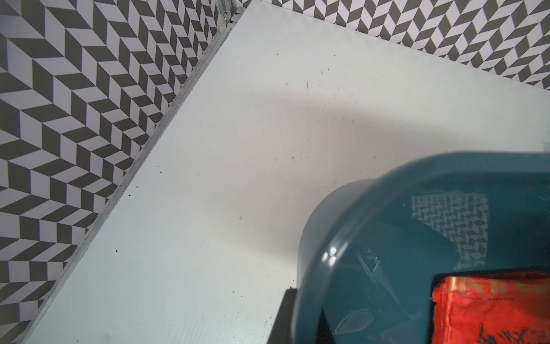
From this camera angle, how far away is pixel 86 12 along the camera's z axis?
226 mm

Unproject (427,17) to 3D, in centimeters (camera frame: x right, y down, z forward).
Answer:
(27.9, -29.5, 37.3)

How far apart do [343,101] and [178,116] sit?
1.006 ft

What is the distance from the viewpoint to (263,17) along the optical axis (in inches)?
17.23

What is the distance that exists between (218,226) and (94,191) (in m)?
0.194

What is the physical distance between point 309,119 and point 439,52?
33.8 centimetres

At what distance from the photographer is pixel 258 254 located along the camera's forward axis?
0.881 ft

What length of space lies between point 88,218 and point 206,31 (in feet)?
1.263

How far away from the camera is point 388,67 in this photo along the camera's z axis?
402mm

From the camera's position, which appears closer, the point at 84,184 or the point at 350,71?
the point at 84,184

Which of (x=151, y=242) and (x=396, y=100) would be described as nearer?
(x=151, y=242)

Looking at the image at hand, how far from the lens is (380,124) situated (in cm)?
35.2

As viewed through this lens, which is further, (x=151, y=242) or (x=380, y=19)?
(x=380, y=19)

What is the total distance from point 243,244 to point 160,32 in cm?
35.0

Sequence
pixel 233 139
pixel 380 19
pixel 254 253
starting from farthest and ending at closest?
pixel 380 19
pixel 233 139
pixel 254 253

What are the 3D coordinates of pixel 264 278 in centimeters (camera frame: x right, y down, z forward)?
(-2.7, 12.7, 25.9)

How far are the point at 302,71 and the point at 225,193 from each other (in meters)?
0.274

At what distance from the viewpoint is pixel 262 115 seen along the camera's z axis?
347mm

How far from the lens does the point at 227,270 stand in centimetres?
26.0

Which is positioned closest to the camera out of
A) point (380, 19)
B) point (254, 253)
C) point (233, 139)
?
point (254, 253)

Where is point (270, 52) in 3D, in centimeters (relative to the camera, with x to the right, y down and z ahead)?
(-2.8, -24.8, 40.2)

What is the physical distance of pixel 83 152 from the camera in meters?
0.263

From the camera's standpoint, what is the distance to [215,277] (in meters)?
0.256
